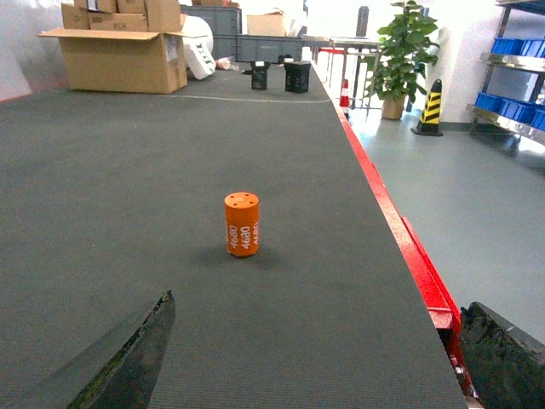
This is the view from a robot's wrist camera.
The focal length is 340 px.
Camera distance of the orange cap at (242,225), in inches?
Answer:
17.4 inches
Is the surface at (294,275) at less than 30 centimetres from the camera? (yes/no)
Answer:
No
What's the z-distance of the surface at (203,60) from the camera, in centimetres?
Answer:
196.6 centimetres
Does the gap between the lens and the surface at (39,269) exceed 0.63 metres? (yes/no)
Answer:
No
